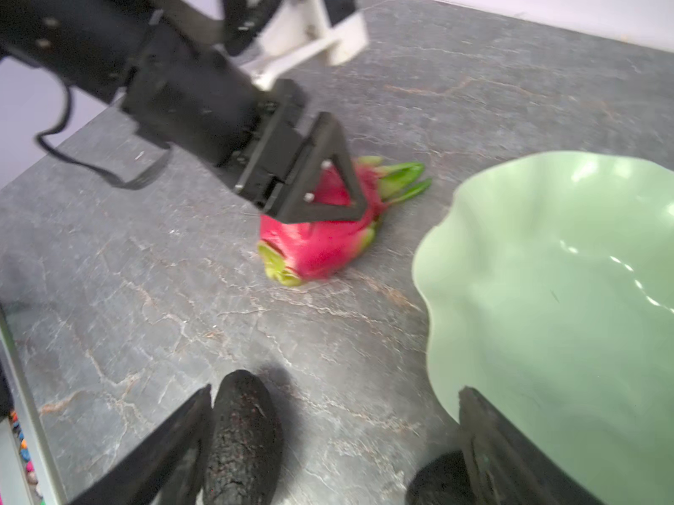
**Which side edge of the frame is the pale green fruit bowl located at (573, 267) farthest from: right or left?**
Left.

**Suppose the photo fades out column by column, beginning on the left. Is the pale green fruit bowl located at (573, 267) gone before the middle of the picture?**
No.

**If the gripper moved sideways into the avocado located at (242, 470), which side of the gripper, right or left, would trail behind the contact, as the camera sees it?**
Right.

